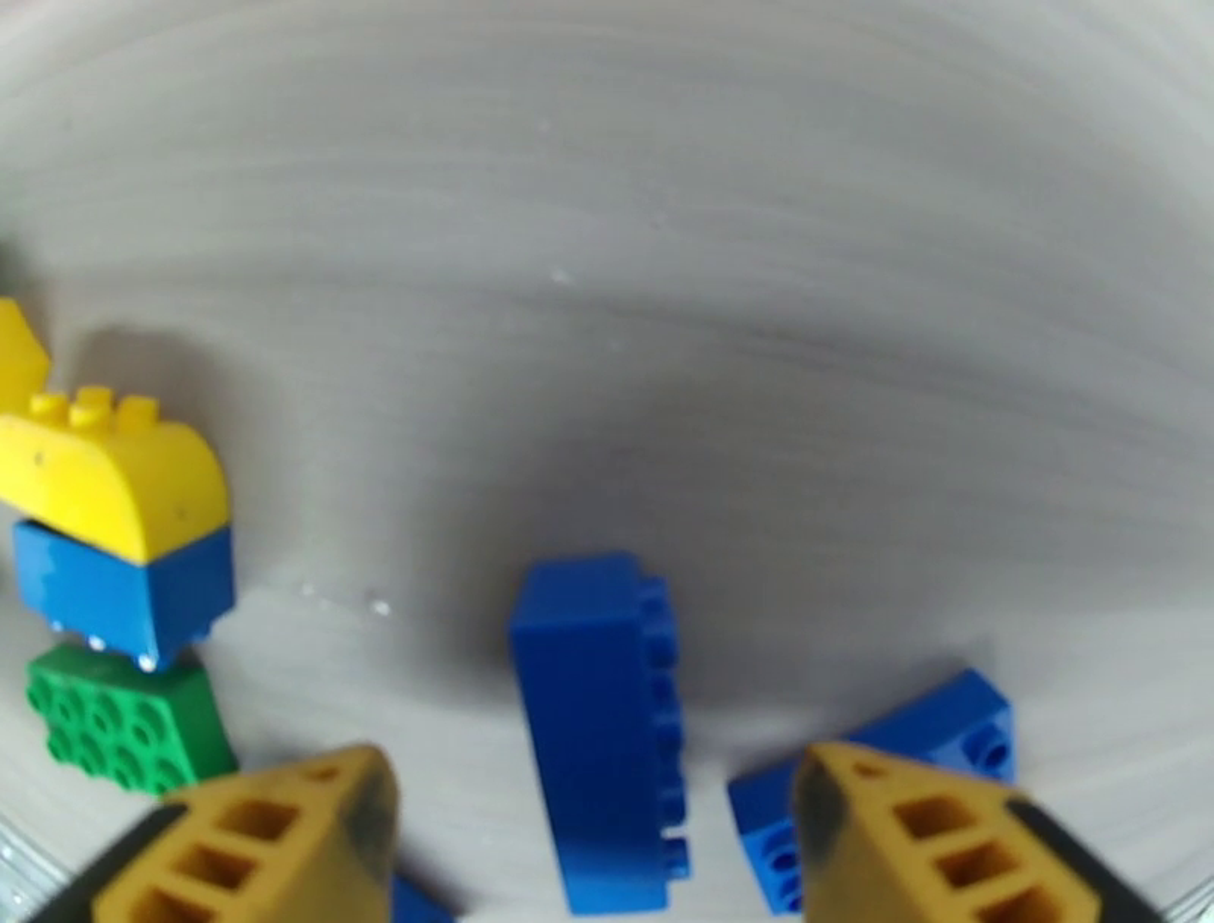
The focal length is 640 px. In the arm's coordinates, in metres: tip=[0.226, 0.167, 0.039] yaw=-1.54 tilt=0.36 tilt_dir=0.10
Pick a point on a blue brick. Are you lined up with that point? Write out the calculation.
Blue brick: pixel (600, 683)
Going straight down, the gripper lands at: (616, 780)
Error right in the image: about -0.002 m
Error up in the image: about 0.018 m
Image right, in the arm's axes = (cos(yaw), sin(yaw)) = (cos(-1.54), sin(-1.54)) = (0.031, -1.000)
Image up, in the arm's axes = (-sin(yaw), cos(yaw)) = (1.000, 0.031)
Move = error right * image right + error up * image up = -0.002 * (0.031, -1.000) + 0.018 * (1.000, 0.031) = (0.018, 0.003) m
New position = tip + move = (0.226, 0.167) + (0.018, 0.003) = (0.244, 0.170) m
Length of the move = sqrt(0.018^2 + 0.003^2) = 0.018 m
Lined up (within 0.02 m)? 0.018 < 0.02, so yes
